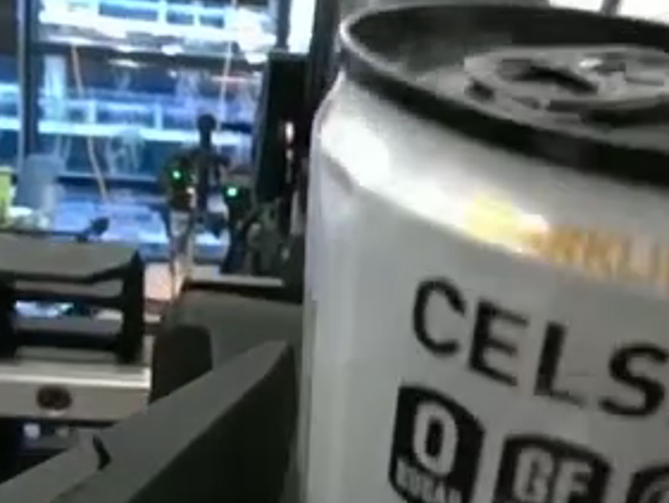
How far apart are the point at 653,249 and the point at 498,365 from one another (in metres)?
0.014

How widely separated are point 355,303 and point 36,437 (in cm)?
14.0

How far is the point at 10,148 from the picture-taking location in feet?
12.287

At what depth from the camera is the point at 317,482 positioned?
0.074m

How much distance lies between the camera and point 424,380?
6.0 centimetres

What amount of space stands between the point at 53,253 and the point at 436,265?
139mm

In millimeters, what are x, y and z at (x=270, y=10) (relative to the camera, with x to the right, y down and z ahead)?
(-302, -1180, 3844)

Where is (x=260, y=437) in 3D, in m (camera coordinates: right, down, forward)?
(-0.008, 0.022, 0.094)

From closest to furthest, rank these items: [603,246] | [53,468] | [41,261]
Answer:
[603,246]
[53,468]
[41,261]

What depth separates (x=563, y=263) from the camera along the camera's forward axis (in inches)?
2.03

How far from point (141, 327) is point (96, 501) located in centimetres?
12.0

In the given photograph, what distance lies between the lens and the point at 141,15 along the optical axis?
3778 mm

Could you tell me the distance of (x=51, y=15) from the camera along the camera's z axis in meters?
3.730

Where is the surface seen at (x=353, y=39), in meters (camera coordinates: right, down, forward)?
(0.002, -0.019, 0.068)

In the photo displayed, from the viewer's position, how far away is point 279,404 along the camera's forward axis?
0.325 feet

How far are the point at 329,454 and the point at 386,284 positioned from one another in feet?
0.064

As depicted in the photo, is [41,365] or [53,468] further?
[41,365]

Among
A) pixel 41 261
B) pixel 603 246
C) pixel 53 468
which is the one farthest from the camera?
pixel 41 261

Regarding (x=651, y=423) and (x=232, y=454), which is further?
(x=232, y=454)

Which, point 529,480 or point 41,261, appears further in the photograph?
point 41,261

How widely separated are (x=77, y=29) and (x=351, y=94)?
4000 millimetres

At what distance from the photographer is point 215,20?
381.9 centimetres

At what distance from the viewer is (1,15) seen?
12.144 feet
